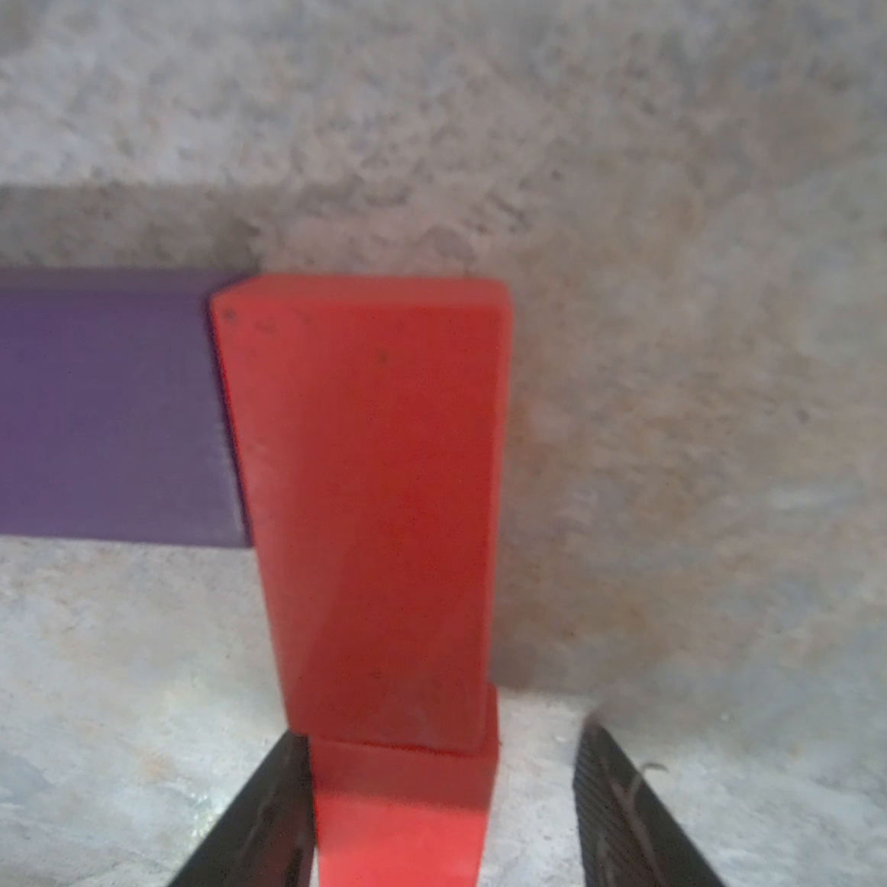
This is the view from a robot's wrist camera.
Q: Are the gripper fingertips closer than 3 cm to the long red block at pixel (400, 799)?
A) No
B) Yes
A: B
